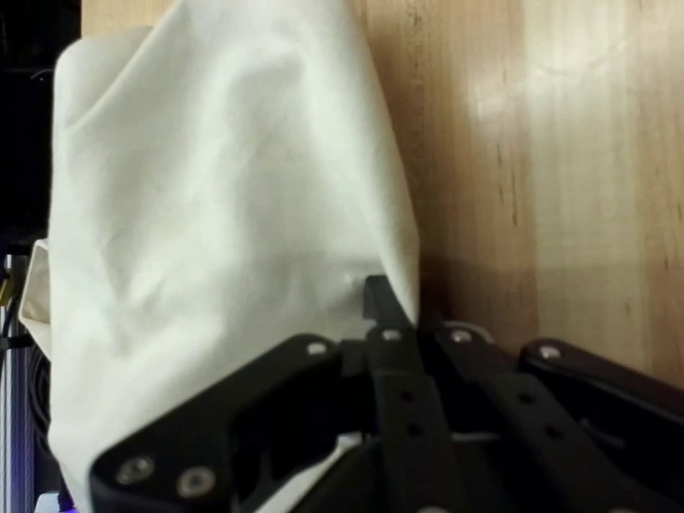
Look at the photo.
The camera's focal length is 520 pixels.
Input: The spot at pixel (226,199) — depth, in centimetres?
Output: 17.4
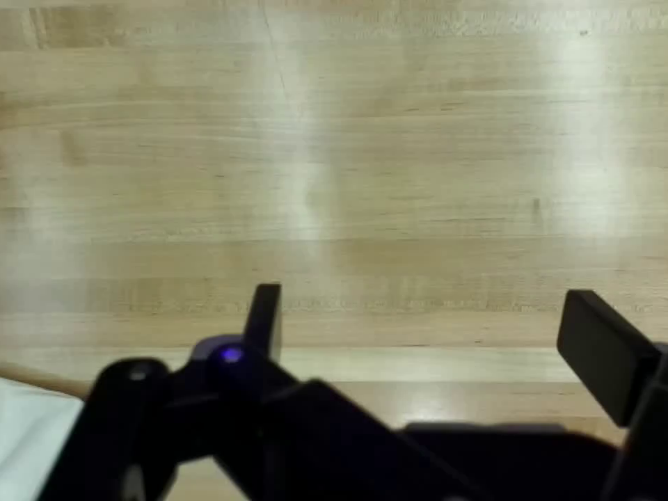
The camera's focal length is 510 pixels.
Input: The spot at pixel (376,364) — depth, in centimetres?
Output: 36.9
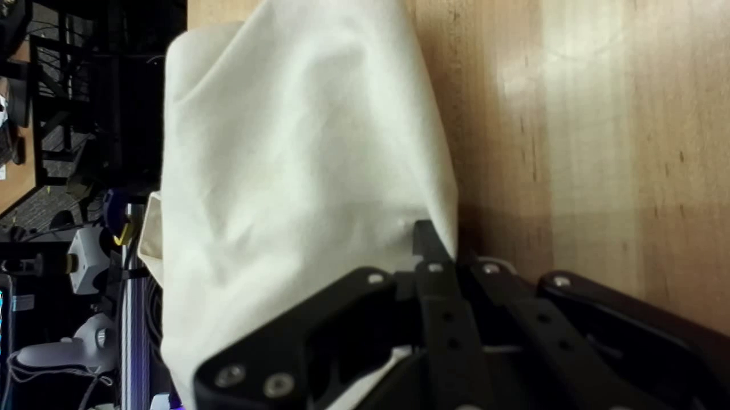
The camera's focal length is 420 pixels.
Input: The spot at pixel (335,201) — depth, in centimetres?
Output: 17.1
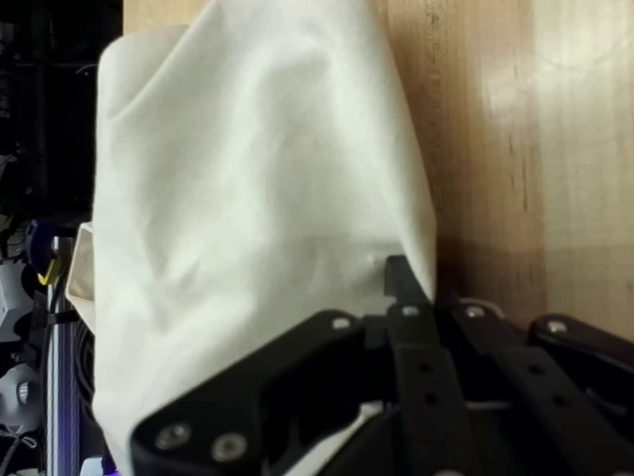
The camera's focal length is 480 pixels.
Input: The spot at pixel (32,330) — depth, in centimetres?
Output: 70.0
